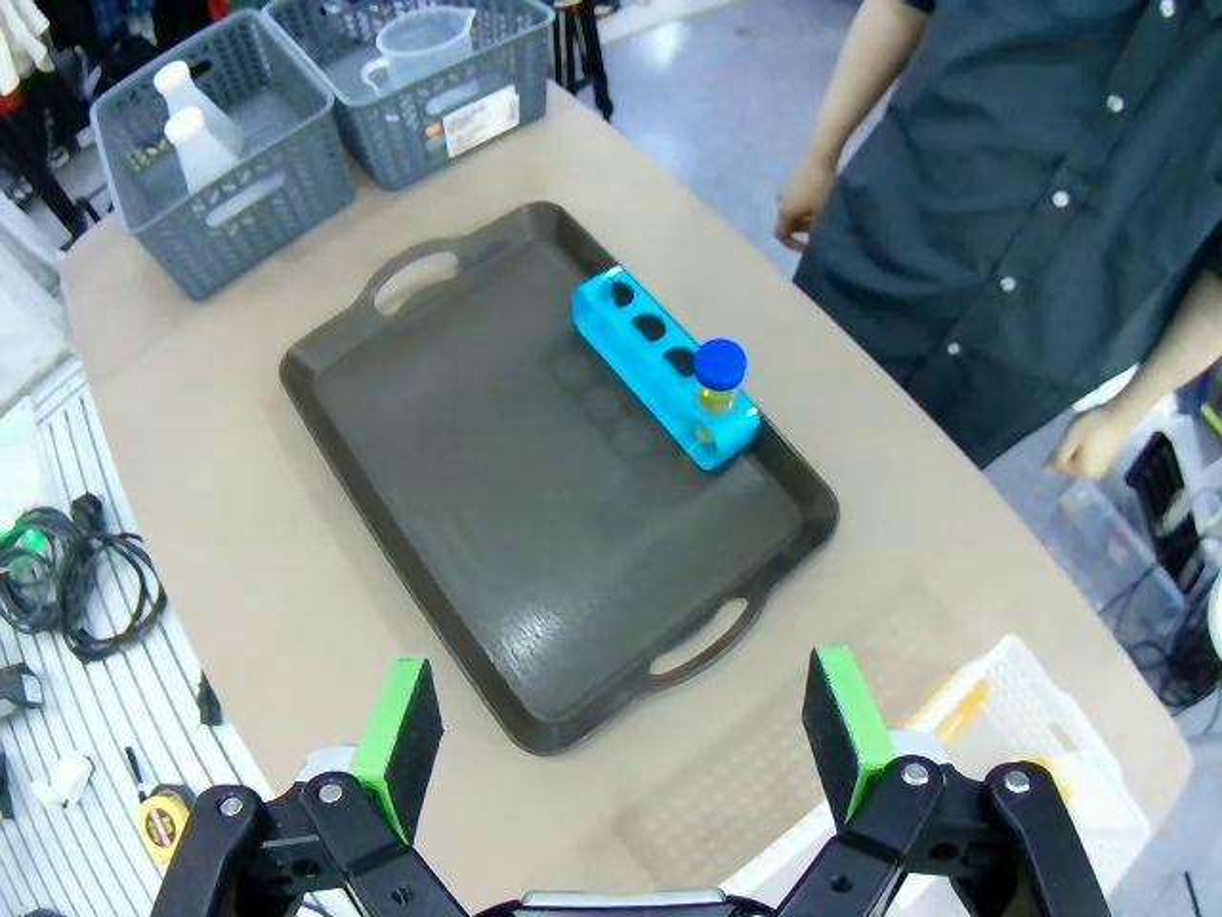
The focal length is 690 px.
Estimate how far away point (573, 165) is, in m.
0.651
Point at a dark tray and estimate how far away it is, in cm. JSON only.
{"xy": [548, 526], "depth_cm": 50.6}
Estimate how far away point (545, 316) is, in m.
0.575
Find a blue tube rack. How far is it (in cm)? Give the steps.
Position in the image: (621, 319)
Edge pixels: (587, 282), (740, 450)
Size in pixels = sqrt((740 - 587)**2 + (450 - 282)**2) = 227 px
True size ~ 17.4 cm
Distance = focal length * true size / size in pixels = 690 * 17.4 / 227 = 52.9 cm
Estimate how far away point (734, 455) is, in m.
0.528
